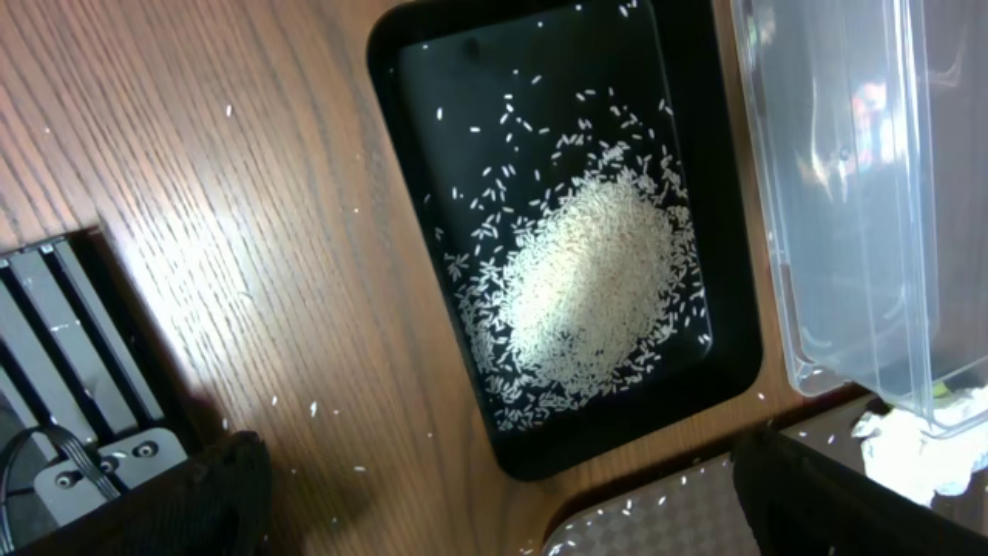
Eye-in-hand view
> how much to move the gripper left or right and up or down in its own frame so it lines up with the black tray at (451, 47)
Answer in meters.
Move the gripper 0.026 meters left and 0.066 meters up.
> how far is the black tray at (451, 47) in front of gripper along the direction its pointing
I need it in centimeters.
23.5 centimeters along the approach axis.
